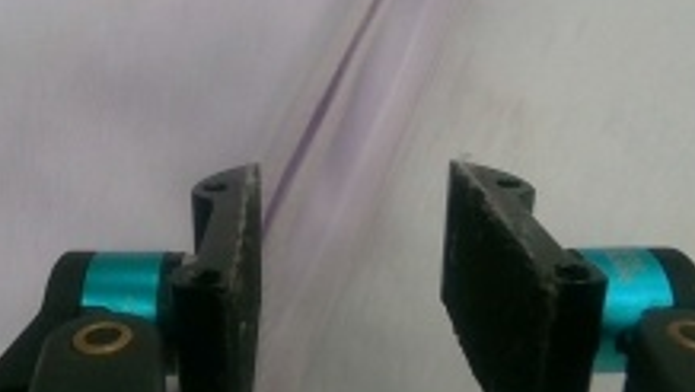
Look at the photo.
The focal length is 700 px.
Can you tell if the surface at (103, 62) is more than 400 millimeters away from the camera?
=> No
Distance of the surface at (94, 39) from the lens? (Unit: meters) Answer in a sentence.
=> The camera is separated from the surface at (94, 39) by 0.197 meters.
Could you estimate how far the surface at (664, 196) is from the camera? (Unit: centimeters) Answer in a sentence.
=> The surface at (664, 196) appears at a camera distance of 16.7 centimeters.
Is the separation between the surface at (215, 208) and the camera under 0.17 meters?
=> Yes
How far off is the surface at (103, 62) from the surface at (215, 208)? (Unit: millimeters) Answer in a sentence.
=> The distance separating the surface at (215, 208) and the surface at (103, 62) is roughly 123 millimeters.
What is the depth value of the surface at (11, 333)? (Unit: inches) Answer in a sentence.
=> The distance from the camera to the surface at (11, 333) is 6.1 inches.
